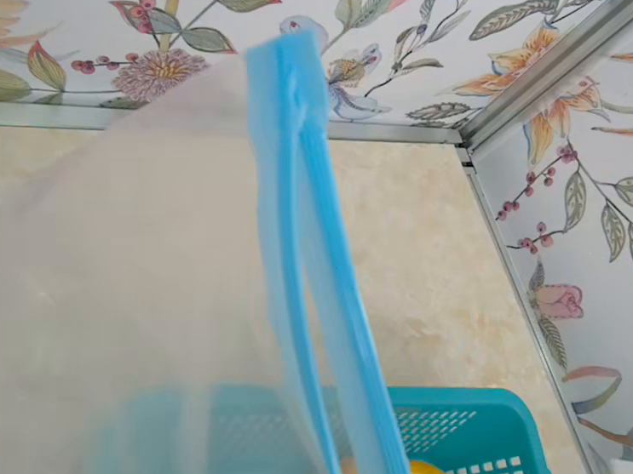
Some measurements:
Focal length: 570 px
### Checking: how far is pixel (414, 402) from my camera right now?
0.443 metres

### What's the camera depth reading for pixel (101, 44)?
0.471 metres

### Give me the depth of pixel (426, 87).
0.692 metres

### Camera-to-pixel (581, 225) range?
0.719 metres

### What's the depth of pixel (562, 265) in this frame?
0.745 metres

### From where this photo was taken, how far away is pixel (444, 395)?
0.457 metres

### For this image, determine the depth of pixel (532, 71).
0.728 metres

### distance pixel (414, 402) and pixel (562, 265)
0.402 metres

